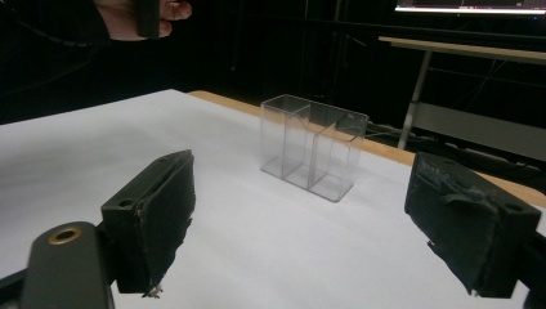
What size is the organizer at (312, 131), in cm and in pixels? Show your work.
Actual span: about 13.0 cm
Edges: (260, 135), (356, 159)
Span in pixels = sqrt((356 - 260)^2 + (159 - 135)^2) = 99 px
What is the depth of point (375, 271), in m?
0.264
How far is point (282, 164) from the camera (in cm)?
38.0
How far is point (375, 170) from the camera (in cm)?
42.7
